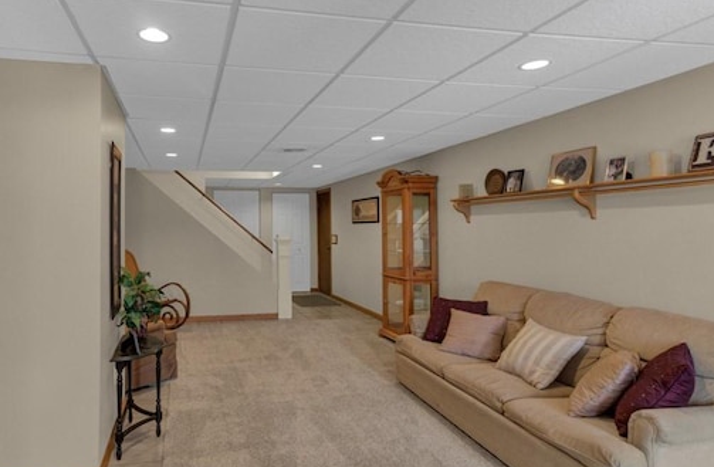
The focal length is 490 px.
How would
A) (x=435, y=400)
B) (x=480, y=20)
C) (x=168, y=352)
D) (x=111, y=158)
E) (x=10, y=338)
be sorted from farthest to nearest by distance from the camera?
1. (x=168, y=352)
2. (x=435, y=400)
3. (x=111, y=158)
4. (x=10, y=338)
5. (x=480, y=20)

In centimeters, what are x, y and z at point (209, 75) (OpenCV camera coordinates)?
(-81, -87, 270)

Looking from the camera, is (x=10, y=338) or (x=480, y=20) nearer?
(x=480, y=20)

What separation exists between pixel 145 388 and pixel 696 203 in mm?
4291

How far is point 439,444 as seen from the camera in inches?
123

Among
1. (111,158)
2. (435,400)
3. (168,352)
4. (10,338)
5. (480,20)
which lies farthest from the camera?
(168,352)

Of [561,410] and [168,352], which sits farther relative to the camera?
[168,352]

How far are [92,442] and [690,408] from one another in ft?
9.78

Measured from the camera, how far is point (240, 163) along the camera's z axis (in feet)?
20.7

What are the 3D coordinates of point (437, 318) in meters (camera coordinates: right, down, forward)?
(0.70, 0.74, 4.27)

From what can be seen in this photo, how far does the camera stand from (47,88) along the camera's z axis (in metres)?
2.58

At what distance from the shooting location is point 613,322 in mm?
3015

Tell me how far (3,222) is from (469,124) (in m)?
3.25

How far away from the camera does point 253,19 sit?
1.98 metres

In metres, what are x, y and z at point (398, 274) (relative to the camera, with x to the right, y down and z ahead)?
(0.48, 0.48, 5.75)

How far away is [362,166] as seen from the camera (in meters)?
6.80

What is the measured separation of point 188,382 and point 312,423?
152 centimetres

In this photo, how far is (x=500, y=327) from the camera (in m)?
3.79

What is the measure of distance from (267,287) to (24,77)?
520 cm

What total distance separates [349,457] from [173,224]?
5.09 m

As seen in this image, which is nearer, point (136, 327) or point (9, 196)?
point (9, 196)

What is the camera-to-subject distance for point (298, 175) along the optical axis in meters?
7.69

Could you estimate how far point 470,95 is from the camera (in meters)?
3.18
